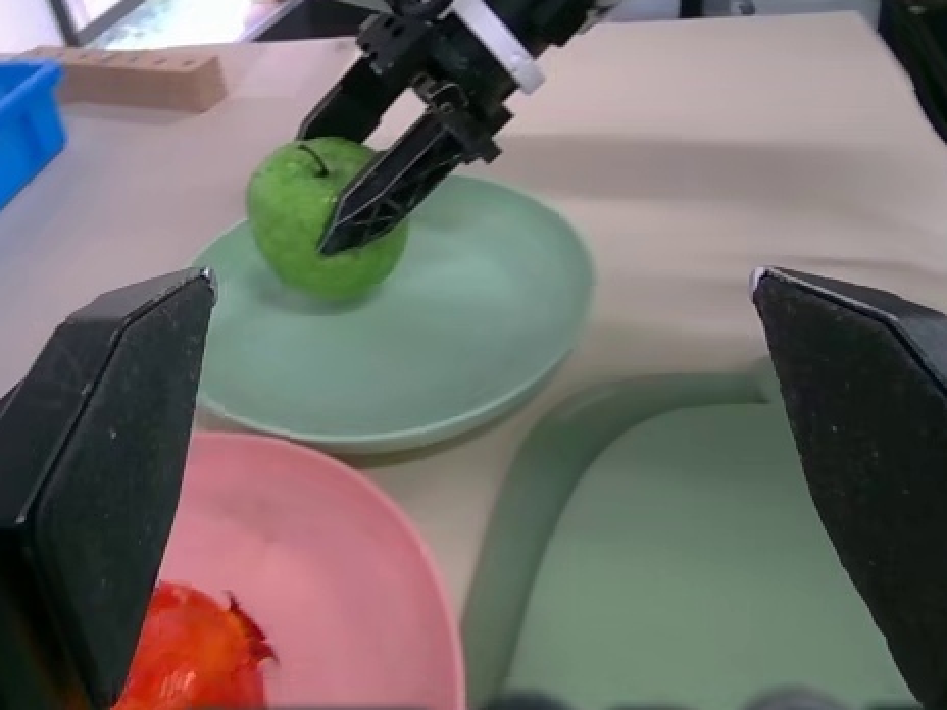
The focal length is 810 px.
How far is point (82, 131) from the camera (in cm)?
62.9
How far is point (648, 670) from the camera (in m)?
0.23
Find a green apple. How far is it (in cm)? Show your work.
Position in the image: (294, 186)
Edges: (290, 143), (358, 296)
Apparent span = sqrt((358 - 290)^2 + (296 - 143)^2) = 167 px
Physical span: about 7.4 cm
Distance = focal length * physical span / apparent span = 810 * 7.4 / 167 = 35.9 cm
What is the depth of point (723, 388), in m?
0.31
